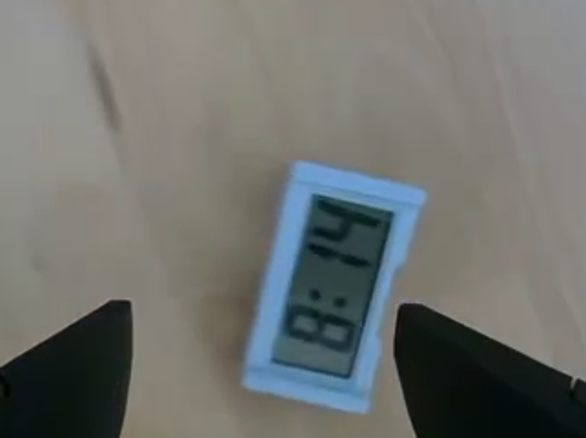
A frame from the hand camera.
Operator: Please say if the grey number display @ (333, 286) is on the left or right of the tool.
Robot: right
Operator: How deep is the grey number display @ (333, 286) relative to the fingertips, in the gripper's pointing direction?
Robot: around 0.053 meters
